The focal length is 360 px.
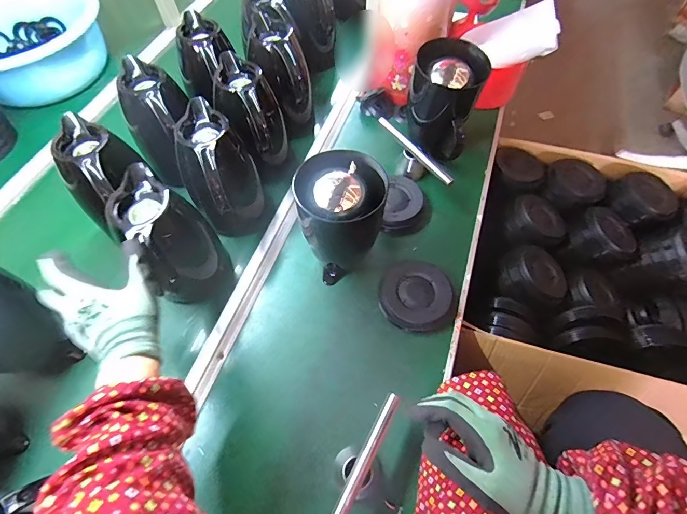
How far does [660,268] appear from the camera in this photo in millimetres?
720

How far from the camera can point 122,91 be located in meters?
0.59

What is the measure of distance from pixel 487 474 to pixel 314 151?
2.210ft

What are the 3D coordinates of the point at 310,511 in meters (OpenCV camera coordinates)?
(-0.043, 0.328, 0.466)

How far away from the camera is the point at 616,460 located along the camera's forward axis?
13.19 inches

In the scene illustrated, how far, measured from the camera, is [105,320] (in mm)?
382

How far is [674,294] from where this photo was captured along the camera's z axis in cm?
70.9

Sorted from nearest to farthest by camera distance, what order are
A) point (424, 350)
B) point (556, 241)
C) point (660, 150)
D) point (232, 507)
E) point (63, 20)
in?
point (232, 507), point (424, 350), point (556, 241), point (63, 20), point (660, 150)

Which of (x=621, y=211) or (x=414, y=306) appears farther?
(x=621, y=211)

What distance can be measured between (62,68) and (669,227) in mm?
1395

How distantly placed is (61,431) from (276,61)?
0.65 metres

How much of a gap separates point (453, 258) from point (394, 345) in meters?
0.20

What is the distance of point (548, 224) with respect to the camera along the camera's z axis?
0.75 metres

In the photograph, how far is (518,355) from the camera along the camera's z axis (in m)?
0.60

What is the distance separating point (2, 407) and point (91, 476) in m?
0.38

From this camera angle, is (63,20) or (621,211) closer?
(621,211)

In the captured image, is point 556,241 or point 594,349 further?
point 556,241

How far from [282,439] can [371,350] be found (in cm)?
17.9

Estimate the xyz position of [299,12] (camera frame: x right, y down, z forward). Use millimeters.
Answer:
(-105, -587, 865)

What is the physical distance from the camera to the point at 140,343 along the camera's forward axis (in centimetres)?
37.9

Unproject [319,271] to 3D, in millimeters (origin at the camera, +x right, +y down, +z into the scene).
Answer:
(-43, 25, 640)

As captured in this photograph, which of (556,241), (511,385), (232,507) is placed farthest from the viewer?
(556,241)

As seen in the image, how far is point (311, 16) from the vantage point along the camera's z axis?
855 mm
